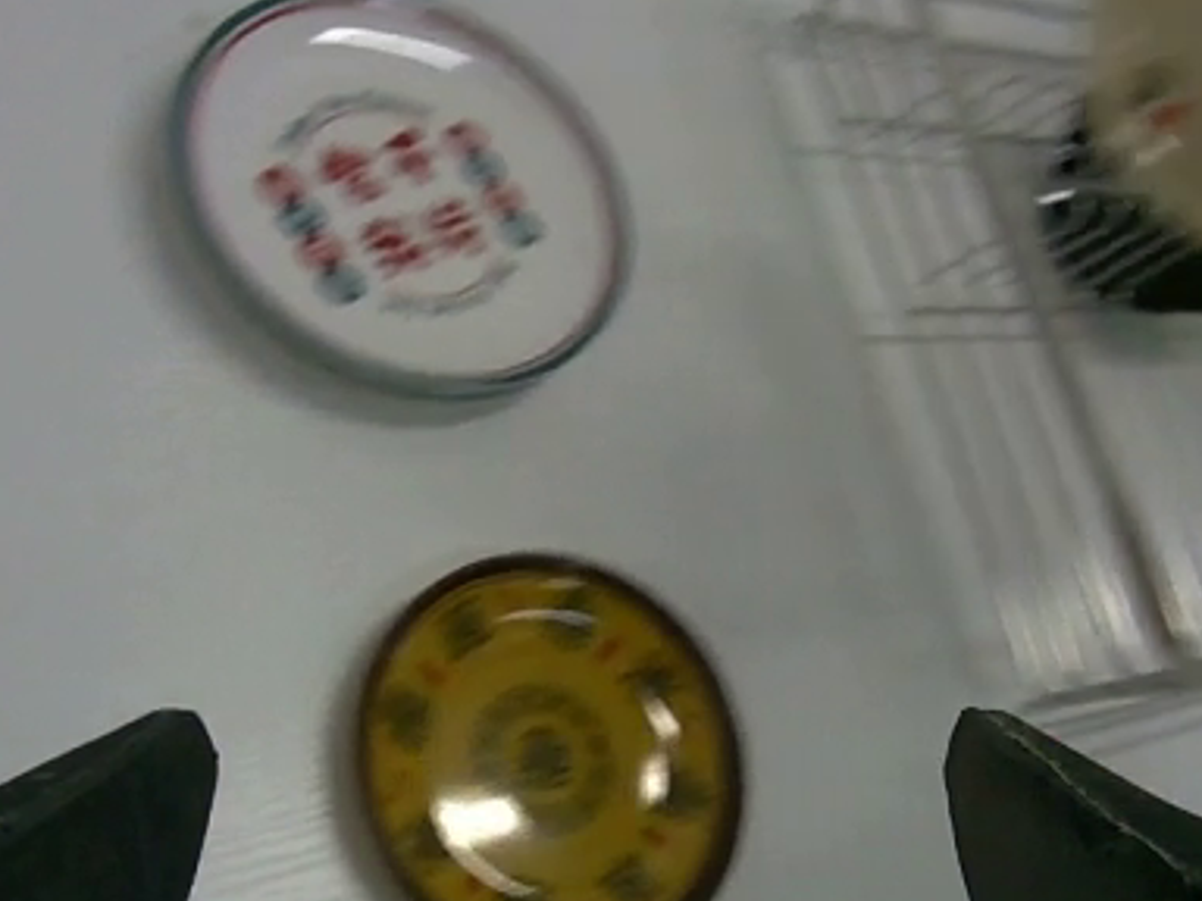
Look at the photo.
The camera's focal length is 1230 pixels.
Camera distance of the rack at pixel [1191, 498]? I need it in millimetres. Somewhere near 654 mm.
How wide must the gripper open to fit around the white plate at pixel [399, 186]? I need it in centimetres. About 17.2 cm.
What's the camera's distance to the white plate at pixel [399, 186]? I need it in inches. Somewhere near 18.1 in.
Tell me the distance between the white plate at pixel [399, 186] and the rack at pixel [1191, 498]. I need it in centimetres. Straight line: 44.7 cm.
